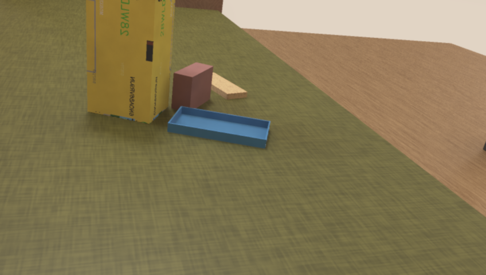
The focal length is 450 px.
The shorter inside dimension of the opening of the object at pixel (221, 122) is 5.2 cm.
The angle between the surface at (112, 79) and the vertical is 0°.
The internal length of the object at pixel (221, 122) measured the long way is 10.4 cm.
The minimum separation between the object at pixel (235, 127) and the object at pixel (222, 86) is 7.9 cm.
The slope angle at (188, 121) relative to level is 0°.
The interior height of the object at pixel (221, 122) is 0.9 cm.
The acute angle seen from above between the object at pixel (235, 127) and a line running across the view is 8°.
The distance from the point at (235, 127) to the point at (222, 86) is 12.6 cm.
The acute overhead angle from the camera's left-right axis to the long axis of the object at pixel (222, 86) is 56°.
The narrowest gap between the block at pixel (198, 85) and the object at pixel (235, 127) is 0.9 cm.
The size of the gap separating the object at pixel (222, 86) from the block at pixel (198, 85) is 2.2 cm.
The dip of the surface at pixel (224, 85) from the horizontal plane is 0°.
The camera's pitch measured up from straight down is 66°.
